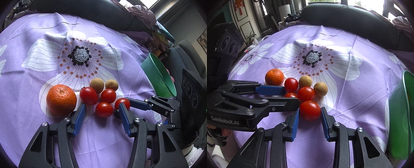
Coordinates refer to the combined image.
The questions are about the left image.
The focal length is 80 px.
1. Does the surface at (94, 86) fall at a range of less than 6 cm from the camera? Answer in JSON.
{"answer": false}
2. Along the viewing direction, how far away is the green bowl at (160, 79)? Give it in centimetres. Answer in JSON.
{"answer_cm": 18.3}
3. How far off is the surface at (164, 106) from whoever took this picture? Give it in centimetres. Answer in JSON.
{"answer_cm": 11.6}
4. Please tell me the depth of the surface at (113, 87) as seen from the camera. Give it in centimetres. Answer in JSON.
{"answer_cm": 15.0}
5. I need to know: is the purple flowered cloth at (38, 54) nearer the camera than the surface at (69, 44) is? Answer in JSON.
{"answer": true}
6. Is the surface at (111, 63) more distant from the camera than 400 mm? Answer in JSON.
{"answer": false}
